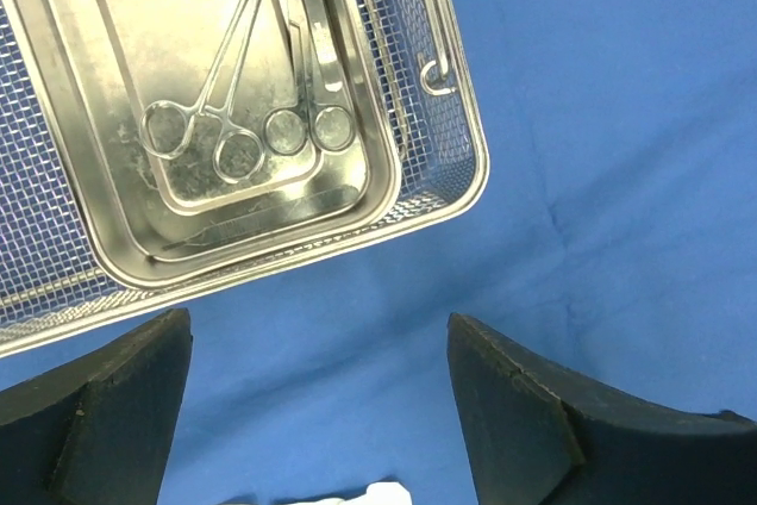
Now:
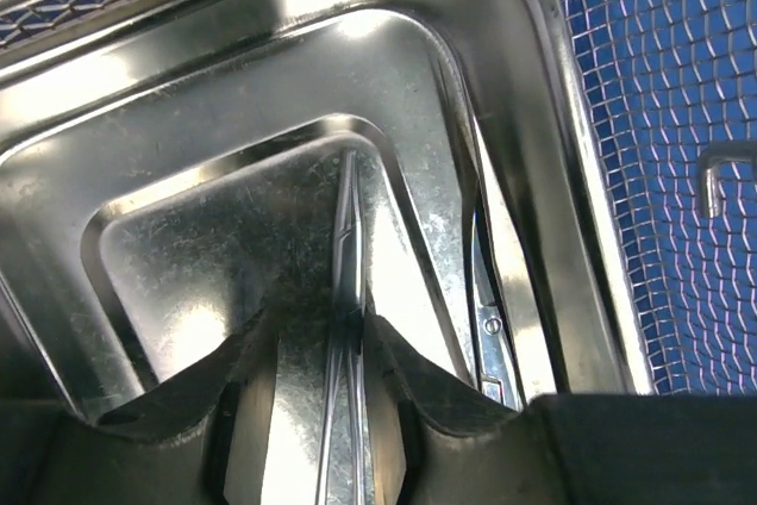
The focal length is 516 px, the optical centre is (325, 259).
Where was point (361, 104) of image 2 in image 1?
out of view
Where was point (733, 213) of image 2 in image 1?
out of view
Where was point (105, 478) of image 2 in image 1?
on the gripper
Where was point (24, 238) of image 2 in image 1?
out of view
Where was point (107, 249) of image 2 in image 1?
out of view
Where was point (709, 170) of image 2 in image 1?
out of view
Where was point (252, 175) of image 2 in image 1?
out of view
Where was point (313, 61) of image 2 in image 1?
out of view
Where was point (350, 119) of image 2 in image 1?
out of view
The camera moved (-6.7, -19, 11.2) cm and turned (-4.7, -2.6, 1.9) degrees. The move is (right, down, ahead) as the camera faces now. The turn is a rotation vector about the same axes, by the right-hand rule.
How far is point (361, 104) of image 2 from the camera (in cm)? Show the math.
In image 1: out of view, so can't triangulate
Estimated depth: about 15.3 cm
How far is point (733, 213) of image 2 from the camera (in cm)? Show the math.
In image 1: out of view, so can't triangulate
Estimated depth: about 13.1 cm
